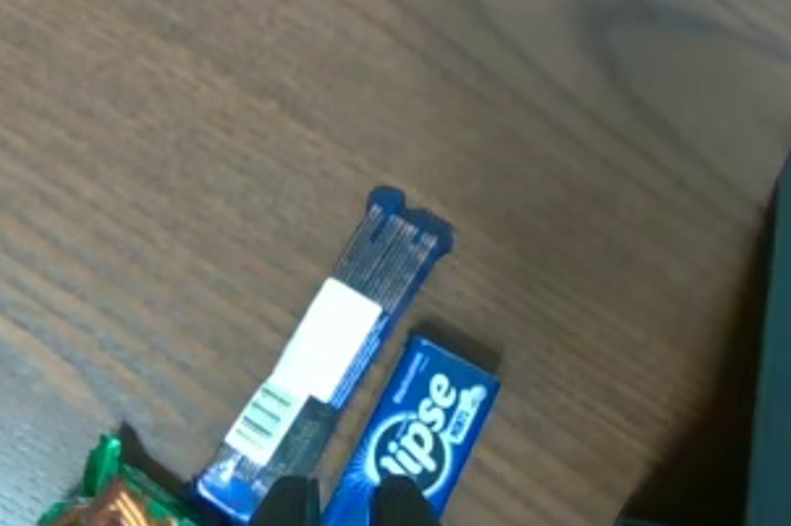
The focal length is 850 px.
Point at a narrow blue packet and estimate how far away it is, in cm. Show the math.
Location: (441, 391)
Edge pixels: (367, 429), (456, 472)
Span in the image = √((456 - 367)² + (472 - 429)²) = 99 px
Real span ≈ 3.7 cm
Distance from the camera = focal length × real span / span in the image = 850 × 3.7 / 99 = 31.8 cm
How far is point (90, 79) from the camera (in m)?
0.345
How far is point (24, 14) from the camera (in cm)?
34.7
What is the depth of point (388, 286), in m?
0.326
